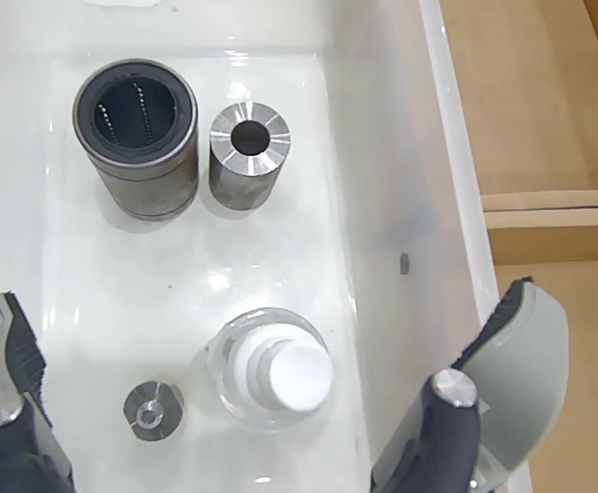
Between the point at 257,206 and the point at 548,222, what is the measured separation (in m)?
0.143

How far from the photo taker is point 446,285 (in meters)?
0.161

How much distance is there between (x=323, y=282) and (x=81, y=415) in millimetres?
148

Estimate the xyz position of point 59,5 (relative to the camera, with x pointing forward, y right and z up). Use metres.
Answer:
(0.205, -0.127, 0.129)

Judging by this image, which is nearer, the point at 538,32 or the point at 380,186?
the point at 380,186

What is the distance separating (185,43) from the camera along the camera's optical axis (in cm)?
24.7

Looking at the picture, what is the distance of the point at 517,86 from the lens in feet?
0.976

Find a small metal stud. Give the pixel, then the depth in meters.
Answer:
(153,411), 0.157 meters

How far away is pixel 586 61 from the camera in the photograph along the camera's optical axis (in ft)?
1.037

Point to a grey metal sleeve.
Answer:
(249, 156)

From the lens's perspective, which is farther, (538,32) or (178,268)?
(538,32)

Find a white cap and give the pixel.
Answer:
(276, 379)

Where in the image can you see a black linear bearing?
(133, 147)

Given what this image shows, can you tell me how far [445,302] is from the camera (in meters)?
0.163

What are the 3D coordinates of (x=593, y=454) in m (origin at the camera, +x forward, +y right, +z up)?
(0.244, 0.171, -0.121)

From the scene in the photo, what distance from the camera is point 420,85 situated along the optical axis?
174mm

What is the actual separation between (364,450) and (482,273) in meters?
0.128

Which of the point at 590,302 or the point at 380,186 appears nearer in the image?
the point at 380,186

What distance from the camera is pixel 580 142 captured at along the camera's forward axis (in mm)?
296

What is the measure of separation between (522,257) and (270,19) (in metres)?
0.199

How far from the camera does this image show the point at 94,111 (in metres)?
0.166

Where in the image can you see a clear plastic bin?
(440,88)
